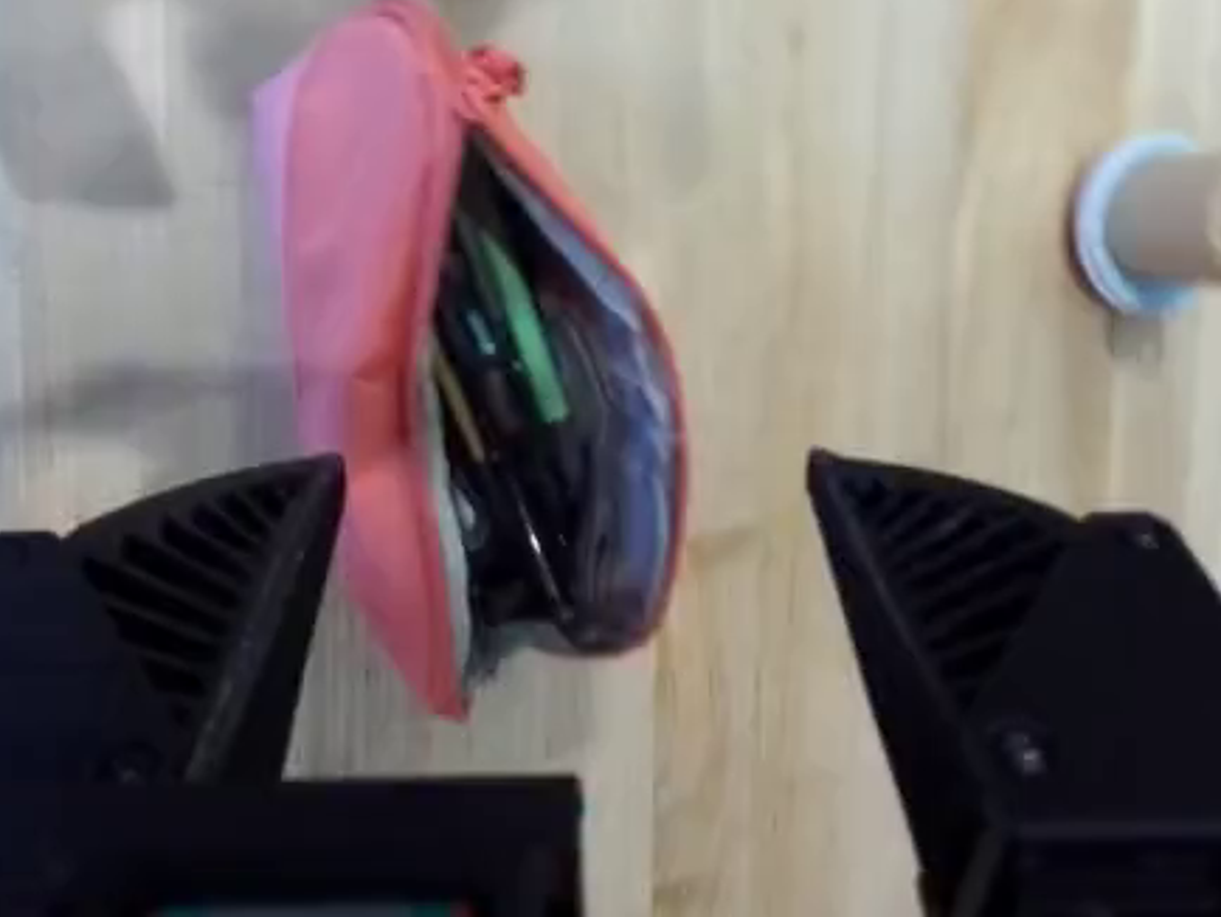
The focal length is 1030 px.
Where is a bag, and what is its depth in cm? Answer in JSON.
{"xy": [485, 367], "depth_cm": 35.0}
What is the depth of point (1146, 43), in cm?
46.6
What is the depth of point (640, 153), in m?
0.398
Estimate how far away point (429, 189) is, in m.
0.282
